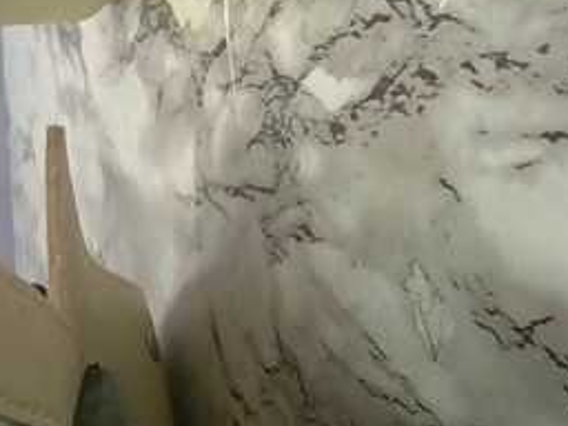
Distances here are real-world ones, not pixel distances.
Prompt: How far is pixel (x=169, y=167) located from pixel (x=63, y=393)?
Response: About 11.5 cm

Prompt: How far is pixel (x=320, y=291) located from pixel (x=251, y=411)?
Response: About 4.6 cm

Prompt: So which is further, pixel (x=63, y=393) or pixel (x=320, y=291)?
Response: Pixel (x=320, y=291)

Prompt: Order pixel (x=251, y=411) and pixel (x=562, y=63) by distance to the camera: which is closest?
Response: Pixel (x=562, y=63)

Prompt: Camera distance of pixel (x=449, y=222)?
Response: About 11.1 cm

